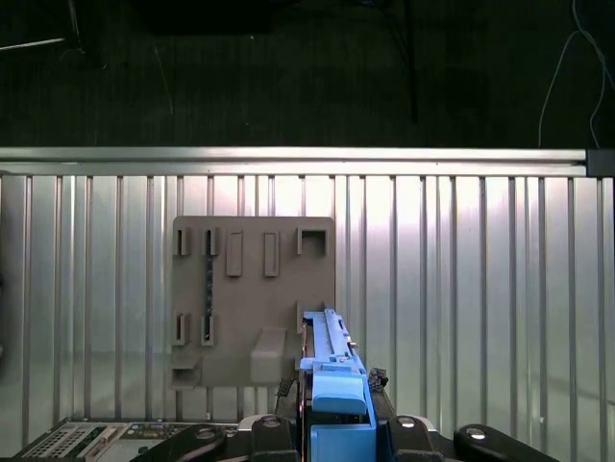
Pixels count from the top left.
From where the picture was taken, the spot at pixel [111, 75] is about 129.0cm away.
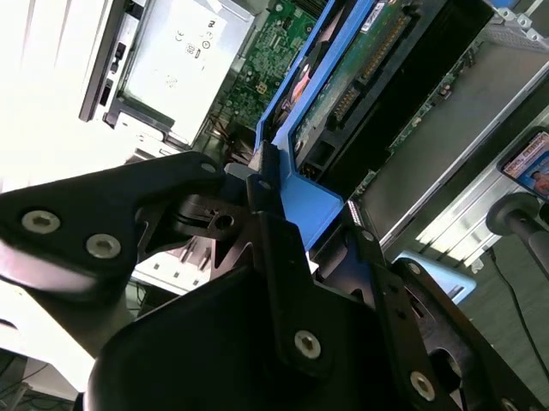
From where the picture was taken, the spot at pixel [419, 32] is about 10.9cm away.
